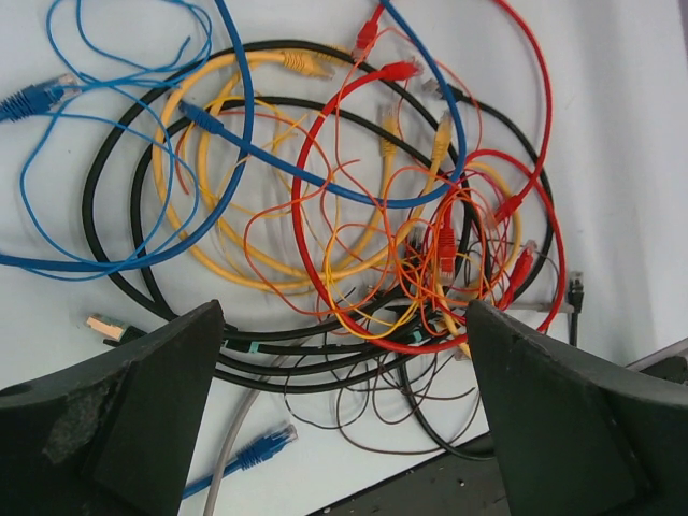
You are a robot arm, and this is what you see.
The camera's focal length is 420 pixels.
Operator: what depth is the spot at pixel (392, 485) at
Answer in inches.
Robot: 13.6 in
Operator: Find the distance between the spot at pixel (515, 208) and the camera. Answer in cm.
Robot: 39.8 cm
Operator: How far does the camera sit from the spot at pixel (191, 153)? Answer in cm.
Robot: 28.6 cm
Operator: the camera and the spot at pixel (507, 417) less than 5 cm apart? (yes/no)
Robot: no
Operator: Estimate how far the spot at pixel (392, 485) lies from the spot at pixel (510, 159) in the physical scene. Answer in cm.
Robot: 31.2 cm
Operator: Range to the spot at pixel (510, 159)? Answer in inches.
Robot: 15.8 in
